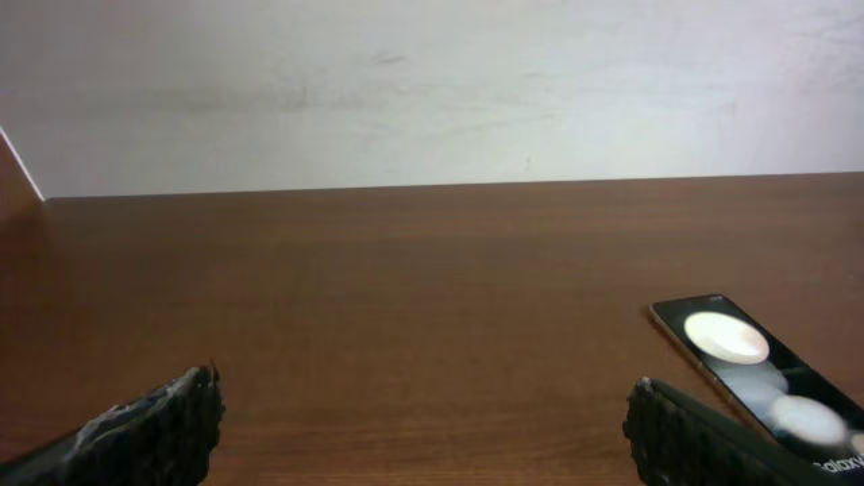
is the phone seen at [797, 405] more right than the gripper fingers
Yep.
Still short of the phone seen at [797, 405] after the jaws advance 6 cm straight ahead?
Yep.
